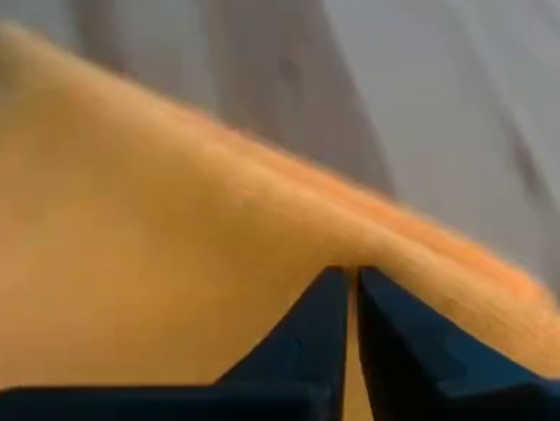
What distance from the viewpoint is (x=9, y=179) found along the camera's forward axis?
148mm

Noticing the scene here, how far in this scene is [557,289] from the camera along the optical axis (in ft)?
0.420

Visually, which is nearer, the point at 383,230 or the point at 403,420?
the point at 403,420

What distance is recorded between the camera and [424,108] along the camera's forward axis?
149mm

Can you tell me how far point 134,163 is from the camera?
141mm

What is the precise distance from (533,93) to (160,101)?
0.389 ft

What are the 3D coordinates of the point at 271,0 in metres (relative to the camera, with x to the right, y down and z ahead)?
(-0.003, -0.075, 0.169)

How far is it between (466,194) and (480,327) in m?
0.045

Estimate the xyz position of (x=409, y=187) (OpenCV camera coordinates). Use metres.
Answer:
(0.039, -0.007, 0.142)

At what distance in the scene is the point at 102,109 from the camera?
0.145 meters

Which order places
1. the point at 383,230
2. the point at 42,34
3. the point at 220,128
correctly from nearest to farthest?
the point at 383,230 → the point at 220,128 → the point at 42,34

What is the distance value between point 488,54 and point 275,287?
105 millimetres

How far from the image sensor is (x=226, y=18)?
168 mm

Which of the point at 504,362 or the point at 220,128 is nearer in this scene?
the point at 504,362

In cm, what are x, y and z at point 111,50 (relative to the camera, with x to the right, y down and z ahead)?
(-5.9, -5.6, 16.8)

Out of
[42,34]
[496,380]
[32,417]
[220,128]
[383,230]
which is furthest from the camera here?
[42,34]

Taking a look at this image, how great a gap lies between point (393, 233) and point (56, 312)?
96mm

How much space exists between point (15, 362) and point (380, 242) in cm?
10.4

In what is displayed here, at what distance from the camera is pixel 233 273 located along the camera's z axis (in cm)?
13.0

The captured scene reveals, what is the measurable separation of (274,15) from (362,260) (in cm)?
9.7

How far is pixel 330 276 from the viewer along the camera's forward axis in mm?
98

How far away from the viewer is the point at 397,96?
5.97 inches

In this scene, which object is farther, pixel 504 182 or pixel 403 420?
pixel 504 182
